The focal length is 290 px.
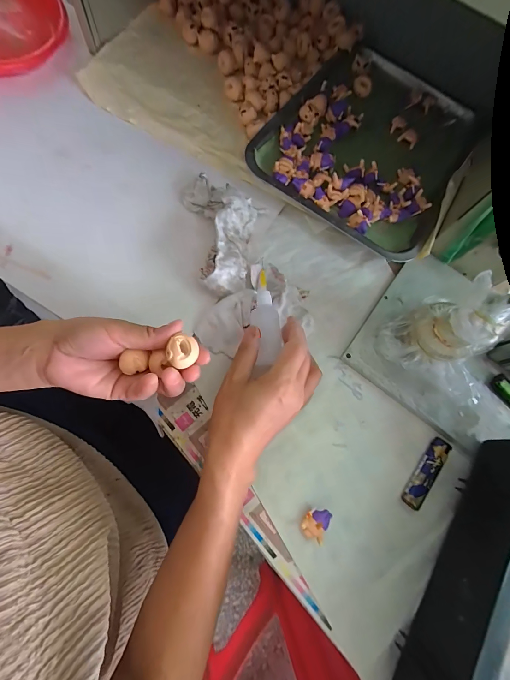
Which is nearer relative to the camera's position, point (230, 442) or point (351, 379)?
point (230, 442)

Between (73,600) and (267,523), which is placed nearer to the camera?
(73,600)

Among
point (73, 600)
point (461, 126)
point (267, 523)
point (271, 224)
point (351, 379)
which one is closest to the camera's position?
point (73, 600)

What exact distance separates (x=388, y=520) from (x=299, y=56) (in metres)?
0.65

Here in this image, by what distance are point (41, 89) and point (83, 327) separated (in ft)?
1.36

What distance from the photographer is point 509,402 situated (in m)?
0.34

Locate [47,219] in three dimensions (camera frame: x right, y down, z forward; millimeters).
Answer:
(-255, -148, 360)

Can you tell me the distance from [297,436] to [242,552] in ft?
2.54

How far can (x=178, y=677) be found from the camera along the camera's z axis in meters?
0.22

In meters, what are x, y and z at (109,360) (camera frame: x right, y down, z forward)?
(-0.130, 0.018, 0.261)

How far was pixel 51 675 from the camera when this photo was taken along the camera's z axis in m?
0.19

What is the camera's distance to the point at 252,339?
0.28 m

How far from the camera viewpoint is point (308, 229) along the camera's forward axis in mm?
395

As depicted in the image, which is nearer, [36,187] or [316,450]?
[316,450]

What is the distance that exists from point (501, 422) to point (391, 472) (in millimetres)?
148

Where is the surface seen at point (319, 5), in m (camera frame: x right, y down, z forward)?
(0.100, -0.518, 0.453)

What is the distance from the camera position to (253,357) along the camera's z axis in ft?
0.91

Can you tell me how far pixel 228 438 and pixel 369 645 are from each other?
23.4 centimetres

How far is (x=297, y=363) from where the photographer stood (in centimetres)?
26.2

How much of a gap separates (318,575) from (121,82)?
671 millimetres

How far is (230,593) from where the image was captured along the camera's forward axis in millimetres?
833

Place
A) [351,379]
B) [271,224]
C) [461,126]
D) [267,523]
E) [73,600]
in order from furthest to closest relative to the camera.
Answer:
[461,126] > [271,224] > [351,379] > [267,523] > [73,600]

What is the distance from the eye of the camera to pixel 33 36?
455 mm
